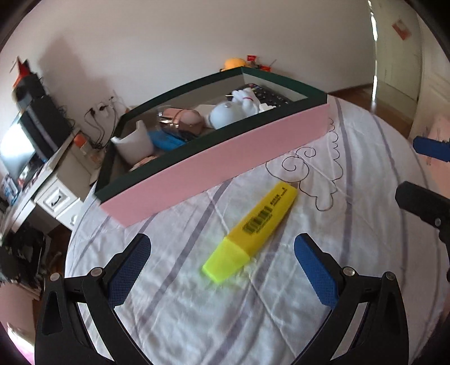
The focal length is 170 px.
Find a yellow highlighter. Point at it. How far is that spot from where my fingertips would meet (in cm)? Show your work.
Where the fingertips would meet: pixel (220, 229), depth ~ 13.1 cm
Yellow highlighter: pixel (247, 237), depth ~ 12.2 cm
Forward = object depth - fingertip depth = 12.2 - 13.1 = -0.9 cm
Right of the fingertips ~ 2.0 cm
Down from the fingertips ~ 0.4 cm
Distance = sqrt(forward**2 + right**2 + down**2) = sqrt((-0.9)**2 + 2.0**2 + 0.4**2) = 2.2 cm
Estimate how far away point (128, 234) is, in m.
0.169
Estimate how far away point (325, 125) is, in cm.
17.9
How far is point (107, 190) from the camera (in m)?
0.142
